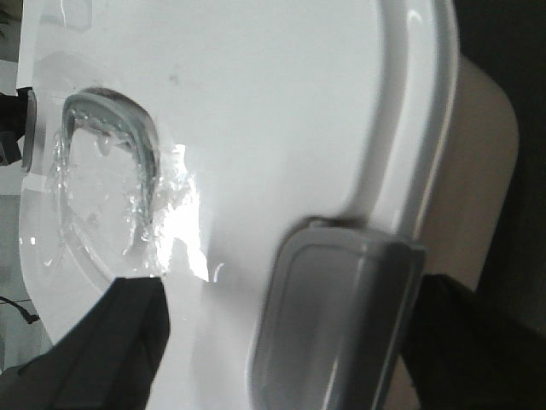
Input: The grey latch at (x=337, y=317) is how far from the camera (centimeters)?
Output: Approximately 9.6 cm
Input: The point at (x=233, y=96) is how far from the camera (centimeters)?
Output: Approximately 13.3 cm
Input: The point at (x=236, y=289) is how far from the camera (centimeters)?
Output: Approximately 13.1 cm
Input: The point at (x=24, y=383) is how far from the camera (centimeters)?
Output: Approximately 7.0 cm
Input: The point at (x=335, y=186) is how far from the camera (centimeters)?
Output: Approximately 10.1 cm
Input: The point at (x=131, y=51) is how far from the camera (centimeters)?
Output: Approximately 19.2 cm
